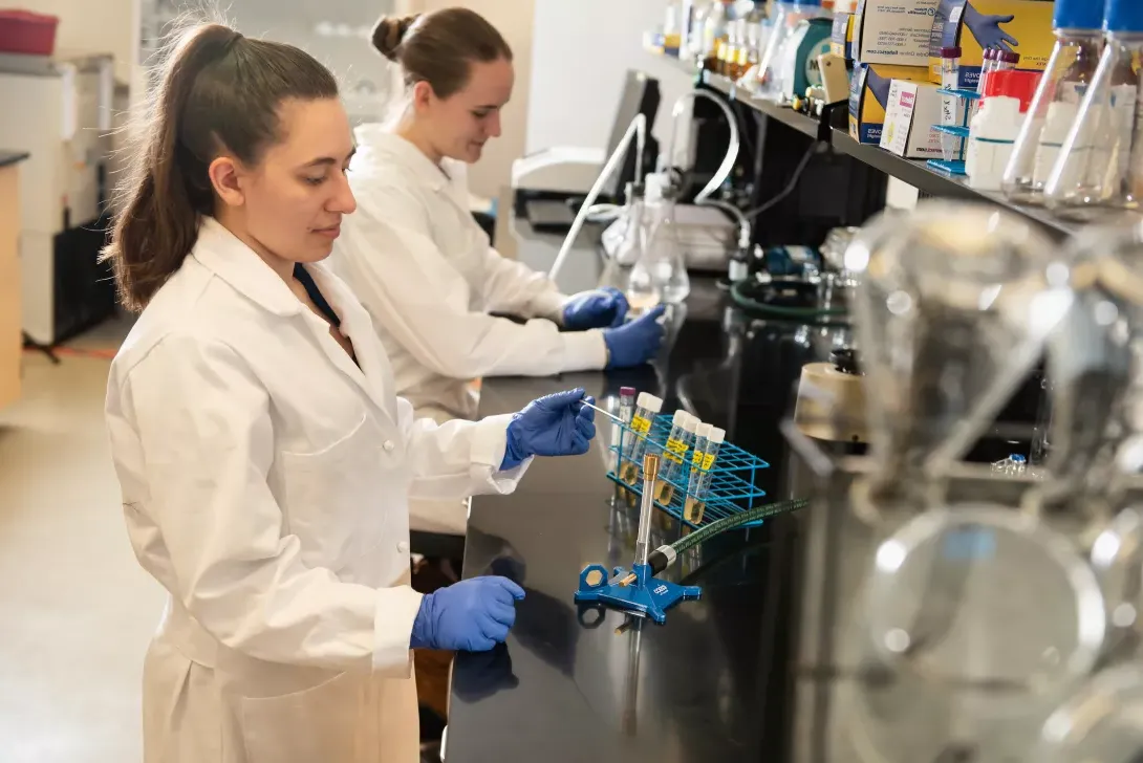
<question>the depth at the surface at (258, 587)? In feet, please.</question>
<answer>roughly 5.9 ft</answer>
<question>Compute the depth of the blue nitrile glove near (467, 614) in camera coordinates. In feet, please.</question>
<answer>roughly 5.8 ft</answer>
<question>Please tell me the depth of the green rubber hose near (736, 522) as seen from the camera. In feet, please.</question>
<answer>roughly 6.6 ft</answer>
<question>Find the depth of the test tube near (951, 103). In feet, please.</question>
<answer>roughly 6.3 ft</answer>
